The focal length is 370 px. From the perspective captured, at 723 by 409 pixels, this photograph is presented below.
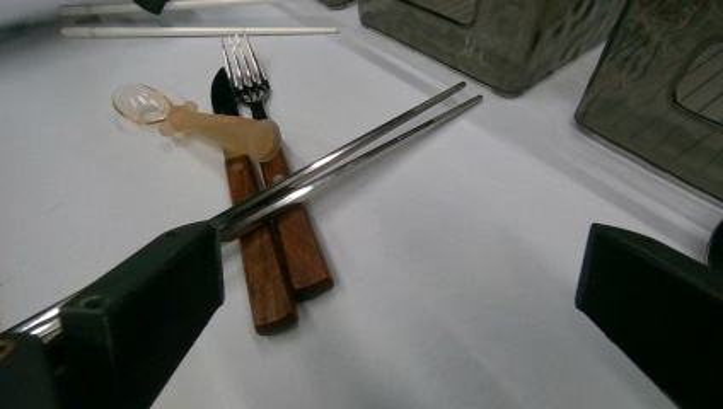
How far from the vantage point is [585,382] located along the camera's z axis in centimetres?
11.8

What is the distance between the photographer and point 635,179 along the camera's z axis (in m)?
0.170

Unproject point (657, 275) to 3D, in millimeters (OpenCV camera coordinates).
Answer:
(56, 14, 70)

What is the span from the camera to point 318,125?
21.6 cm

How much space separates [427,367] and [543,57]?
7.00 inches

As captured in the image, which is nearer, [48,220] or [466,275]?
[466,275]

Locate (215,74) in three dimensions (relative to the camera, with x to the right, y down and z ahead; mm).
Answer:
(-105, -94, 265)

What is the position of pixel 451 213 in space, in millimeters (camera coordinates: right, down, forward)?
(40, 4, 166)

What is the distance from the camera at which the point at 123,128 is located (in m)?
0.233

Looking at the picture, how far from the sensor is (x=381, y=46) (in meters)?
0.266

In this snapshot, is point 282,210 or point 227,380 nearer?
point 227,380

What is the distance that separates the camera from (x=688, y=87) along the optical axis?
14.5 cm

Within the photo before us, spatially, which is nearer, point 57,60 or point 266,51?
point 266,51

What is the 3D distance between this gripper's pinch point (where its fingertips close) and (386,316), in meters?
0.044

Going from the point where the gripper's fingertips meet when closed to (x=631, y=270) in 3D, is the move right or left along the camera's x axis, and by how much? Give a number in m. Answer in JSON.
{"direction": "right", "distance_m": 0.047}

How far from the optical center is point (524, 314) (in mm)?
134

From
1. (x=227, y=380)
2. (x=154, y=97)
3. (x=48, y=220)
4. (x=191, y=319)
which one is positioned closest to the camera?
(x=191, y=319)

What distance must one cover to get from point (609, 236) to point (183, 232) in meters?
0.092

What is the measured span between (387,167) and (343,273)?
63 mm

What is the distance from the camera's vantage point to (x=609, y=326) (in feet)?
0.271

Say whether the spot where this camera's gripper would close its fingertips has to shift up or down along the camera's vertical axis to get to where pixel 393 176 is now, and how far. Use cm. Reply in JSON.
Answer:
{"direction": "up", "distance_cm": 2.0}

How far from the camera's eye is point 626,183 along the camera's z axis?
16.9 cm

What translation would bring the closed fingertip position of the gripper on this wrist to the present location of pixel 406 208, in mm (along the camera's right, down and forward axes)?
(12, -5, 58)

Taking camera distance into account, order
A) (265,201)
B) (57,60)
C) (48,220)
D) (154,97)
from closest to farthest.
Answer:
1. (265,201)
2. (48,220)
3. (154,97)
4. (57,60)

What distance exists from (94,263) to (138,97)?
0.120m

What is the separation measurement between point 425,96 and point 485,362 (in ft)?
0.507
